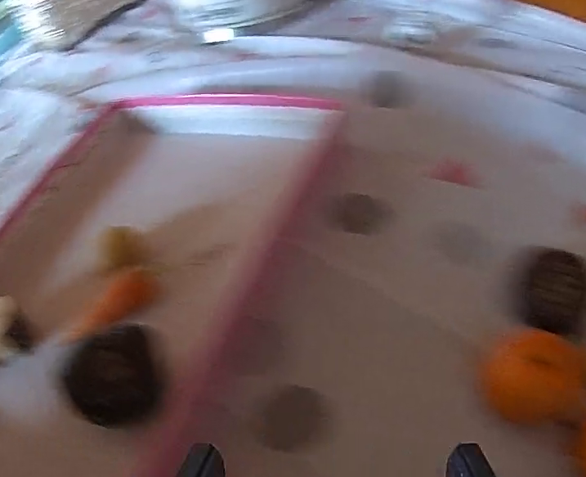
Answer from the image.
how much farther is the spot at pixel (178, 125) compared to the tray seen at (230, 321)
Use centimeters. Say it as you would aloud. Fifteen centimetres.
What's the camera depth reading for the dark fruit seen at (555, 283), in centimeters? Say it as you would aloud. Twenty centimetres.
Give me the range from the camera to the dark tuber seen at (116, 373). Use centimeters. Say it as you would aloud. Twenty centimetres.
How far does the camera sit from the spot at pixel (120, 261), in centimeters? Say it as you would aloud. Twenty-six centimetres.
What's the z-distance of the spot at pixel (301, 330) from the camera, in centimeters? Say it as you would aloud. Twenty-three centimetres.
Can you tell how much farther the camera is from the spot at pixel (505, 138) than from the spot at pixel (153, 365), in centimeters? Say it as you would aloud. Ten centimetres.
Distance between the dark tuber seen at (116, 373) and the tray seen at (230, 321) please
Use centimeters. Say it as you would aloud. Five centimetres.
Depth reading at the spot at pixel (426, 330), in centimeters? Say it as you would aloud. Twenty-two centimetres.
